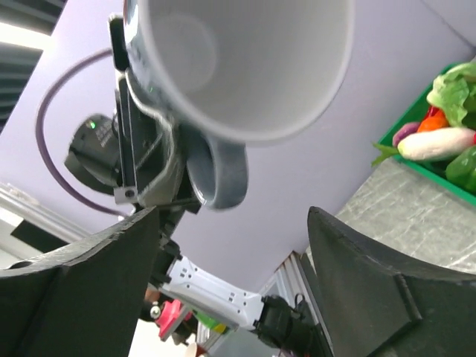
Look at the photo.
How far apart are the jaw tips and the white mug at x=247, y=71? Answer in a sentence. The distance separating the white mug at x=247, y=71 from the fingertips is 2.7 inches.
